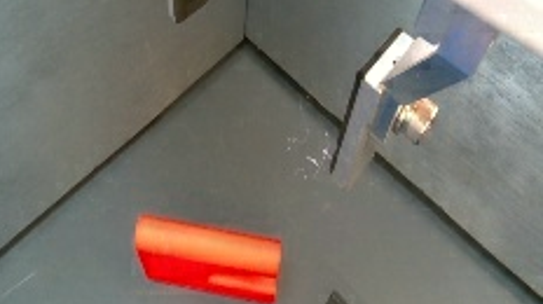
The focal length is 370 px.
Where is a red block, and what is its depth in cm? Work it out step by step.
Position in the image: (174, 251)
Opposite edges: (137, 246), (277, 272)
Size in pixels = √((277 - 137)² + (272 - 246)²) = 142 px
Actual size ≈ 9.7 cm
Depth = focal length × actual size / size in pixels = 370 × 9.7 / 142 = 25.3 cm
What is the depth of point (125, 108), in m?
0.343
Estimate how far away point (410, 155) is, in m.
0.321
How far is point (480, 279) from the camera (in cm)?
29.1
